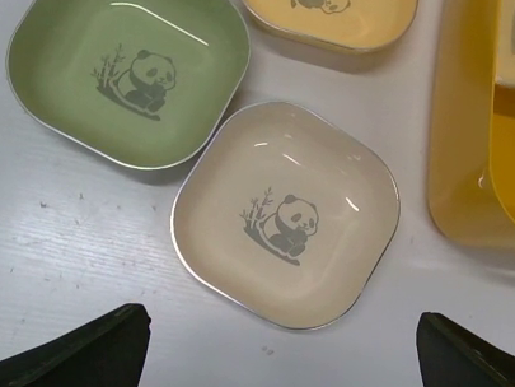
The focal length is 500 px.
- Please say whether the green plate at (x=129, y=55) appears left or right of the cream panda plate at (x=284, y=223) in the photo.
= left
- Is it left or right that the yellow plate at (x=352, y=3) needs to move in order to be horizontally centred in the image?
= left
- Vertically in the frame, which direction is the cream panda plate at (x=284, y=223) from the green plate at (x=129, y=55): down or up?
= down
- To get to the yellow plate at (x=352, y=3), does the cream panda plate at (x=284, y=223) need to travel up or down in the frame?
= up
